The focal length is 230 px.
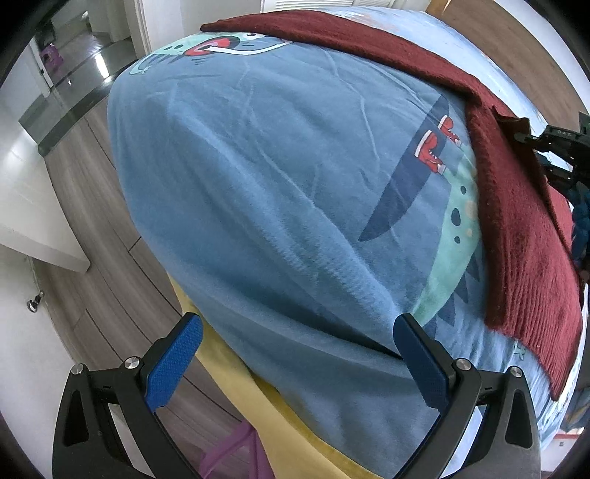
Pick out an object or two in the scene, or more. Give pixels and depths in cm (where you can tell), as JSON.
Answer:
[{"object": "yellow sheet", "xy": [257, 416], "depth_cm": 12.1}, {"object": "blue bed cover", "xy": [280, 206], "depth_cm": 13.0}, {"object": "wooden headboard", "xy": [516, 32]}, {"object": "dark red knitted sweater", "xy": [523, 236]}]

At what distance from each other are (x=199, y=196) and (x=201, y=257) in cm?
4.2

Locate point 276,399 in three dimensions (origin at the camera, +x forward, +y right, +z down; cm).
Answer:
(14.7, -1.8, 11.5)

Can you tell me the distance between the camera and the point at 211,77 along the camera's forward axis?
0.142 meters

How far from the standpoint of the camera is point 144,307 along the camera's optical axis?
19.30 inches

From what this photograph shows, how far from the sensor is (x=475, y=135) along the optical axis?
16.3cm

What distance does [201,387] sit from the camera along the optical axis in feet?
1.596

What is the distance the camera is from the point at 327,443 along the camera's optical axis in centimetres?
11.8

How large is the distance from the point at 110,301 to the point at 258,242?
2.096ft

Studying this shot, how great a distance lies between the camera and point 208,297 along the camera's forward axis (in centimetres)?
15.3

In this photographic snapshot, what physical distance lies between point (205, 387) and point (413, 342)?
1.954 ft

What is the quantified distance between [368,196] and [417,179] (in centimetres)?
4.6

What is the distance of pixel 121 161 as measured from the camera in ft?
0.516

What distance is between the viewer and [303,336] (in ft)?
0.468

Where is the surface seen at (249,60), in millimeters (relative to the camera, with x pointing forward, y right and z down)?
(155, -47, -180)

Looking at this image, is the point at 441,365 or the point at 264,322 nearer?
the point at 441,365

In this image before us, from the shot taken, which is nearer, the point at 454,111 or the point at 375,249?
the point at 375,249
